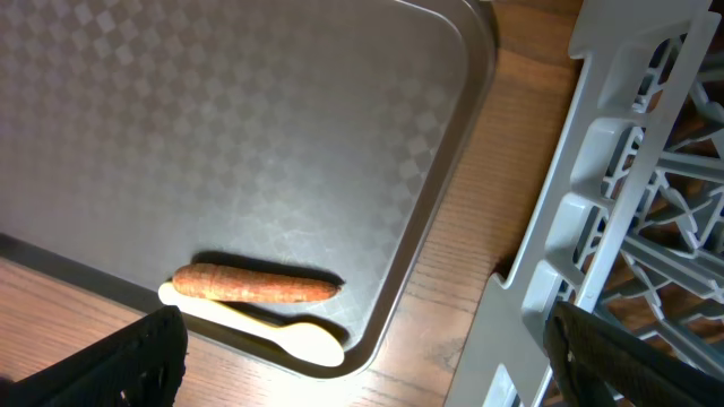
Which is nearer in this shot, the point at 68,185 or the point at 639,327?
the point at 639,327

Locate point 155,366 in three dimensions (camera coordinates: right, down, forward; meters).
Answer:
(-0.046, 0.037, 0.082)

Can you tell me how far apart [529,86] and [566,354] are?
200 millimetres

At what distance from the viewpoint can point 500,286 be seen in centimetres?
24.9

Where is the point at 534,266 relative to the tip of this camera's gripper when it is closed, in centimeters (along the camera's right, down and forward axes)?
(10.1, 0.2, 11.5)

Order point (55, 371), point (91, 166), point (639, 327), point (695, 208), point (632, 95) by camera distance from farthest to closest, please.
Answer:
1. point (91, 166)
2. point (639, 327)
3. point (695, 208)
4. point (632, 95)
5. point (55, 371)

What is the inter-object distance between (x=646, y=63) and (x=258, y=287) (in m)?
0.27

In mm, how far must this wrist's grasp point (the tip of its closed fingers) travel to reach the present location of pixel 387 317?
196

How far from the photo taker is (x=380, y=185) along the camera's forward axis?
0.27 meters

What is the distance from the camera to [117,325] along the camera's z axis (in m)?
0.33

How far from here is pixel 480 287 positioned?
27.6cm

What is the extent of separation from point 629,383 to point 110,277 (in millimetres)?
360

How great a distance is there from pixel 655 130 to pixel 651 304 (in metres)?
0.17

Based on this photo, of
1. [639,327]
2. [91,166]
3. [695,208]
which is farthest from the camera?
[91,166]

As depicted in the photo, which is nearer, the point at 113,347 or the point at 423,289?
the point at 113,347

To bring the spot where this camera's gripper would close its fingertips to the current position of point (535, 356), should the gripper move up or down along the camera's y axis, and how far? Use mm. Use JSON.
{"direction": "down", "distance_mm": 45}

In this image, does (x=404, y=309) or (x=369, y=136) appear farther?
(x=404, y=309)

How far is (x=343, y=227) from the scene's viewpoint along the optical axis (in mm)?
276

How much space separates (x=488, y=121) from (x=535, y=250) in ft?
0.30

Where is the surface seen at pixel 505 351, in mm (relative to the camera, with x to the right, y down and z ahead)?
(89, 90, 221)

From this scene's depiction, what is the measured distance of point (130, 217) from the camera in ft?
0.97

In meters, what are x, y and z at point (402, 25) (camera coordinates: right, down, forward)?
(0.028, -0.115, 0.239)

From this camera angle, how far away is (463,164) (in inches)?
10.10

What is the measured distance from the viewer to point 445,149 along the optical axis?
0.25 m

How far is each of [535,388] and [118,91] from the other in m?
0.33

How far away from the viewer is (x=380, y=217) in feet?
0.89

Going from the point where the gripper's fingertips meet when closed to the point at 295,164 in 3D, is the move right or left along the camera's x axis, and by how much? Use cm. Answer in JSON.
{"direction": "left", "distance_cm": 4.6}
